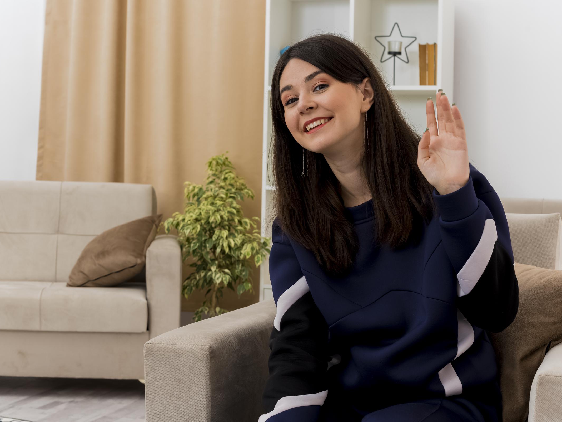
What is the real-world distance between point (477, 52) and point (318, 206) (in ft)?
8.21

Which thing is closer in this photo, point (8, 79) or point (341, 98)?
point (341, 98)

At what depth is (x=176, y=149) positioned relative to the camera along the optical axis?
360cm

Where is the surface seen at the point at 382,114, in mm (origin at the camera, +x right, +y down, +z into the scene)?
(208, -199, 1165)

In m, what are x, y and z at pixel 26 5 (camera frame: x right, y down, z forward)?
(-1.68, -1.36, 3.79)

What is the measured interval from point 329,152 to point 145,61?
2.77m

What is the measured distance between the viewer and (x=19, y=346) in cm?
249

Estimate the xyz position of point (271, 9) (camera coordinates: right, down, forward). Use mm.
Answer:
(-52, -1109, 3134)

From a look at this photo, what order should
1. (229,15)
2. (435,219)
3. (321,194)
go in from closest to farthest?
(435,219) → (321,194) → (229,15)

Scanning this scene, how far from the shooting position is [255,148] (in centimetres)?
354

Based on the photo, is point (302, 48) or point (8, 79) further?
point (8, 79)

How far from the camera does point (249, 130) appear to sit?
11.6ft

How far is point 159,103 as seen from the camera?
3576mm

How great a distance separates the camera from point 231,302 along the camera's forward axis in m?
3.57

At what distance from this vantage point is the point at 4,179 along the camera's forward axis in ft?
12.5

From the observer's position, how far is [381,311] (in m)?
1.06

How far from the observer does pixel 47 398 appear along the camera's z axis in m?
2.49

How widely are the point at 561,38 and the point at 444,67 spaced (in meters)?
0.72

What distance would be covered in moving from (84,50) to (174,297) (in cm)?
195

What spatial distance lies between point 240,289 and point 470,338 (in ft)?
7.21

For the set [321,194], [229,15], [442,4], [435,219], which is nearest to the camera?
[435,219]

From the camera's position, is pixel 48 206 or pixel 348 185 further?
pixel 48 206

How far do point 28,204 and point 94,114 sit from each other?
33.7 inches
